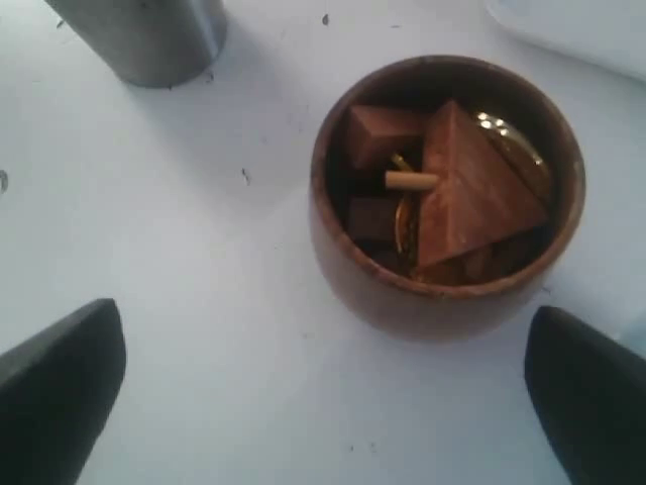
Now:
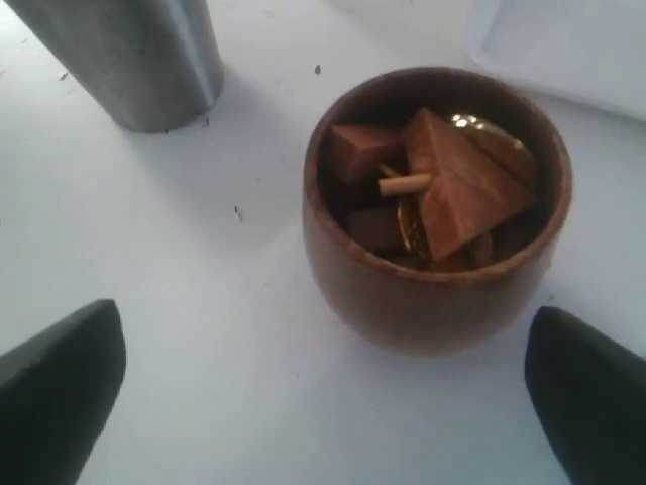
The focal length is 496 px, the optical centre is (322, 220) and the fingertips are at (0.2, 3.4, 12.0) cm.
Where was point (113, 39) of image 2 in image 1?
out of view
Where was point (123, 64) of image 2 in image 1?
[124, 17]
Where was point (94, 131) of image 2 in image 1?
[95, 84]
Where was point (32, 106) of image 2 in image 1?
[33, 54]
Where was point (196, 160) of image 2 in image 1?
[201, 117]
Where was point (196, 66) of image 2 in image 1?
[199, 17]
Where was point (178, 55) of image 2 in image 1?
[180, 7]
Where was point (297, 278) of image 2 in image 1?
[305, 245]
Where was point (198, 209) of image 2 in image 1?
[205, 170]
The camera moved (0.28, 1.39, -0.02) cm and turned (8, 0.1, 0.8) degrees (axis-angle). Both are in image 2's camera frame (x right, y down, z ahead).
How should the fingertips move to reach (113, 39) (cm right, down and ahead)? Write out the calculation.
In image 1: out of view, so can't triangulate
Depth ≈ 18.8 cm
Right of the camera = (x - centre x) × depth / focal length = (113 - 322) × 18.8 / 496 = -7.9 cm
Down from the camera = (y - centre y) × depth / focal length = (39 - 220) × 18.8 / 496 = -6.9 cm
From the fingertips = (right, down, depth) - fingertips = (-7.9, -6.9, 18.8) - (0.2, 3.4, 12.0) = (-8.1, -10.3, 6.8) cm
Would closing now pinch that exact spot? no
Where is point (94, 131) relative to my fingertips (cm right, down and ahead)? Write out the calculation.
In image 1: (95, 84)
Lens distortion: small
With the camera's turn undone = (95, 84) rotated by (-8, -0.1, -0.8) degrees = (99, 159)
Disparity in y = 159 - 131 = 28 px
Pixels from centre = 159 - 220 = -61 px
Depth = (focal length × move down - pixels from centre × move ahead) / disparity = (496 × 1.39 - (-61) × (-0.02)) / 28 = (689.44 - 1.22) / 28 = 688.22 / 28 = 24.6 cm
Right of the camera ≈ -11.2 cm
Down from the camera ≈ -4.3 cm
From the fingertips = (right, down, depth) - fingertips = (-11.2, -4.3, 24.6) - (0.2, 3.4, 12.0) = (-11.4, -7.7, 12.6) cm
Would closing now pinch that exact spot? no
